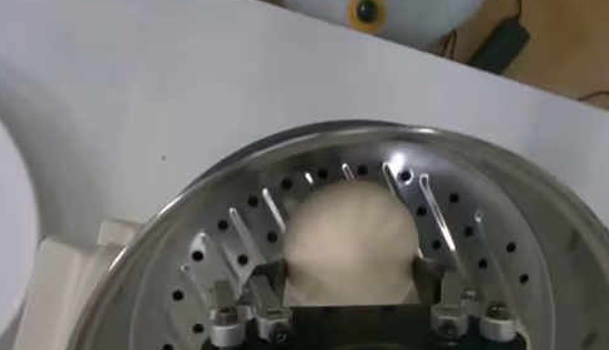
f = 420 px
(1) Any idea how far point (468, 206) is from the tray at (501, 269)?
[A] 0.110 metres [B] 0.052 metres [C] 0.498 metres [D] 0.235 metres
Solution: B
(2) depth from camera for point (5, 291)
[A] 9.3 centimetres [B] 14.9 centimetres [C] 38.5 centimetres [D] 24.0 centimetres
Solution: C
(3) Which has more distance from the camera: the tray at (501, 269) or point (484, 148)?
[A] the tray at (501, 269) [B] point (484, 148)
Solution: A
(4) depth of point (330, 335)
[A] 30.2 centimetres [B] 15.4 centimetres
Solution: B
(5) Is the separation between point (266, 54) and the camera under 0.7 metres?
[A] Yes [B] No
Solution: A
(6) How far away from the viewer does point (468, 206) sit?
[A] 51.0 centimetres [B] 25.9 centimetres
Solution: B
